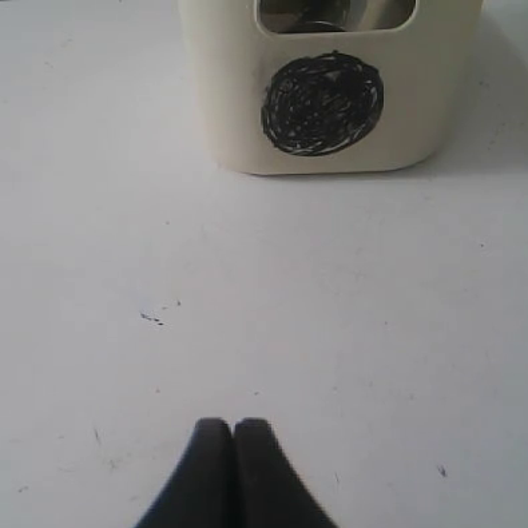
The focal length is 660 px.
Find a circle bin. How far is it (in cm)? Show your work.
Position in the image: (356, 99)
Edges: (197, 86), (457, 86)
Size in pixels = 457 - 197 = 260 px
Real size ≈ 14.2 cm
Distance from the camera = focal length × real size / size in pixels = 660 × 14.2 / 260 = 36.0 cm
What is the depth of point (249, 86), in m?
0.351
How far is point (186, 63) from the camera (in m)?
0.523
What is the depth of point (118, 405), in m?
0.281
